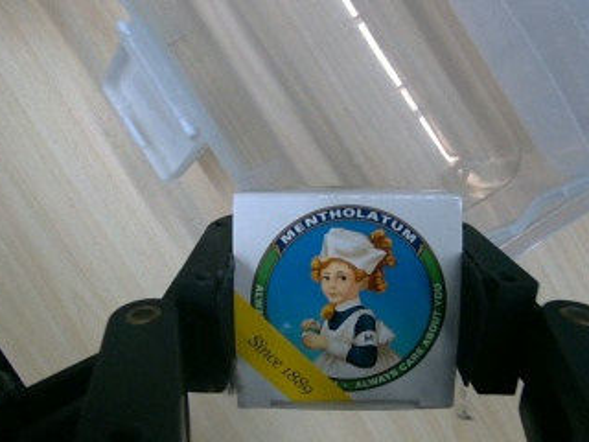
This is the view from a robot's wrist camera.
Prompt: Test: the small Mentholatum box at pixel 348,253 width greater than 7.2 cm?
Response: No.

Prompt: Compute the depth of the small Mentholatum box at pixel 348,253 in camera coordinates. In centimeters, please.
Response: Roughly 8.1 cm from the viewpoint.

